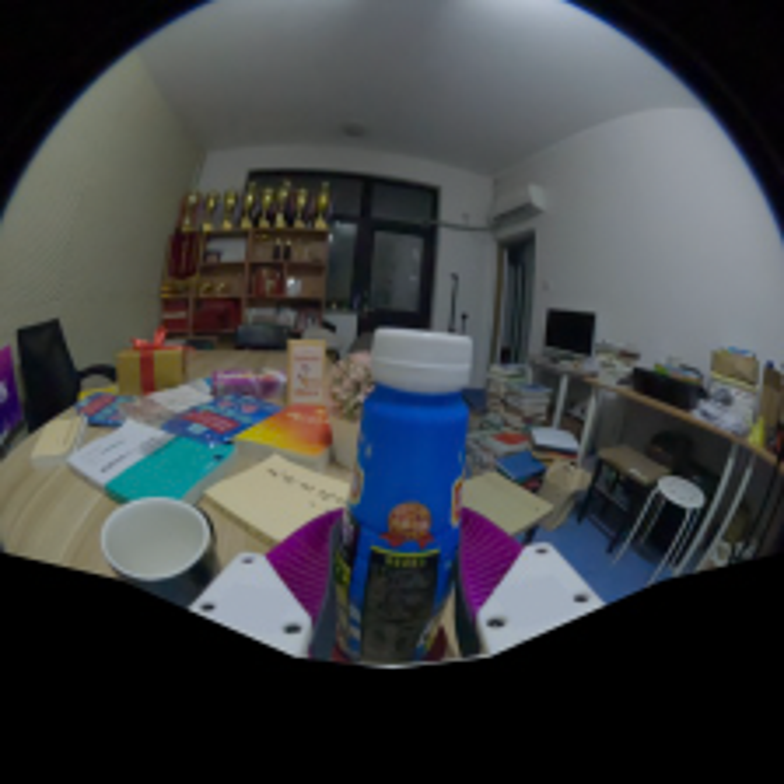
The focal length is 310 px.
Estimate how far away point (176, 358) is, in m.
0.658
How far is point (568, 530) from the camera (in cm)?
143.9
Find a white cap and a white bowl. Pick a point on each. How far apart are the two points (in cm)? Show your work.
White cap: at (421, 358), depth ≈ 9.4 cm
White bowl: at (155, 540), depth ≈ 12.9 cm
Gap in the image plane ≈ 19.3 cm
Depth gap = 12.9 − 9.4 = 3.5 cm
Total distance = √(gap in the image plane² + depth gap²) = √(19.3² + 3.5²) = 19.6 cm
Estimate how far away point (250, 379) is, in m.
0.733
